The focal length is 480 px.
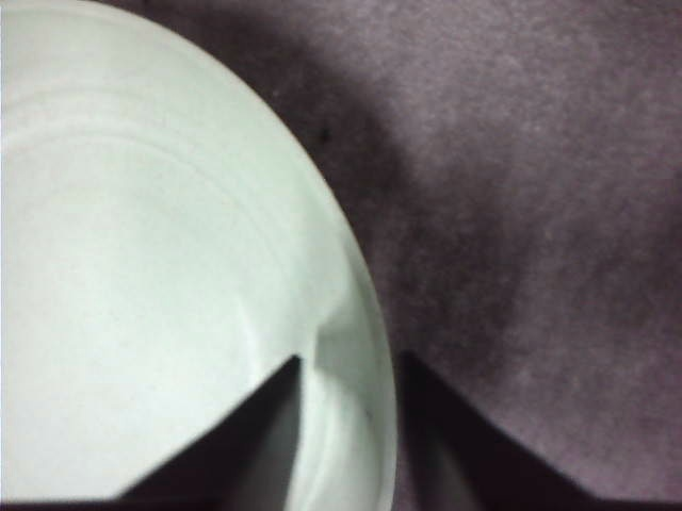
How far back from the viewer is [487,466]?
0.238 feet

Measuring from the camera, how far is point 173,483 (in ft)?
0.228

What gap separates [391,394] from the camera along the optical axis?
4.20 inches

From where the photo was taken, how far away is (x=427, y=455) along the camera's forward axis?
92mm

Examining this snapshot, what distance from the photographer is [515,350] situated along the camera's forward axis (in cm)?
12.1

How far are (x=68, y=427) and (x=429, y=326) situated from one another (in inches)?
4.87

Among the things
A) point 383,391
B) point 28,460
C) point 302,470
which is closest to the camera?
point 383,391

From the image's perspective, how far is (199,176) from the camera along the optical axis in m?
0.139

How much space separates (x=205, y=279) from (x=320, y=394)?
1.88 inches

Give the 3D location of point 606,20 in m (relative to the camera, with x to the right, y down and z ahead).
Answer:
(0.059, -0.053, 0.110)

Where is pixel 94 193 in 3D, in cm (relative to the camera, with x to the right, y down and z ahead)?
(-7.9, -1.9, 15.0)

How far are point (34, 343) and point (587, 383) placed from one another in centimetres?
16.7

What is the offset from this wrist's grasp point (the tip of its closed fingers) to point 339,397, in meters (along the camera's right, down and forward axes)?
(-0.004, 0.008, 0.002)

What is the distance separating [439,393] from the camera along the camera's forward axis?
3.83 inches

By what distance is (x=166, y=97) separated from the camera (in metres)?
0.133

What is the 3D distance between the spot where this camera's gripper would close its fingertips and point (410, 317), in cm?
2.0

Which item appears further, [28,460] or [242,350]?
[28,460]

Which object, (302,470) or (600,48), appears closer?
(600,48)

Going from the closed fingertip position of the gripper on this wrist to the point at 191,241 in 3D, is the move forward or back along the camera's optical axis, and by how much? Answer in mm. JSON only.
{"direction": "forward", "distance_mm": 19}

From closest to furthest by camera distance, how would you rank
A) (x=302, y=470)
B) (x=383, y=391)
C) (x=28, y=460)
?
(x=383, y=391) < (x=302, y=470) < (x=28, y=460)

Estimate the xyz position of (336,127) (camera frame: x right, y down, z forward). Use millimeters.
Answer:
(-4, -34, 128)

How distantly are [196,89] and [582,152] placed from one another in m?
0.099

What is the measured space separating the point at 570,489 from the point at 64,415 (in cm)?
15.6

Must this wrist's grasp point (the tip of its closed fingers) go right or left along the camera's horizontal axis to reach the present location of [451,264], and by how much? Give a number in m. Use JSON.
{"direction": "right", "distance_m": 0.025}

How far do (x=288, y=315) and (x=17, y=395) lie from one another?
10.4cm

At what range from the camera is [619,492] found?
0.117 metres
